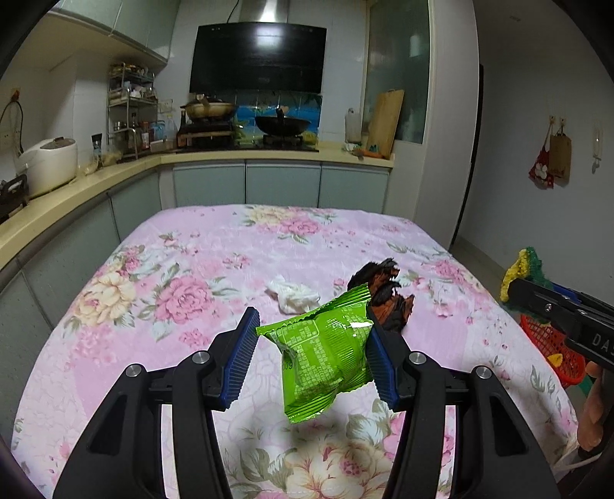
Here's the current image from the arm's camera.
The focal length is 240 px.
Depth reading at pixel column 269, row 232? A rough figure will do. about 429 mm
Say the depth of pixel column 199, row 232. A rough figure will do. about 402 mm
Less than 2000 mm from the camera: is that where pixel column 260, row 126 is? yes
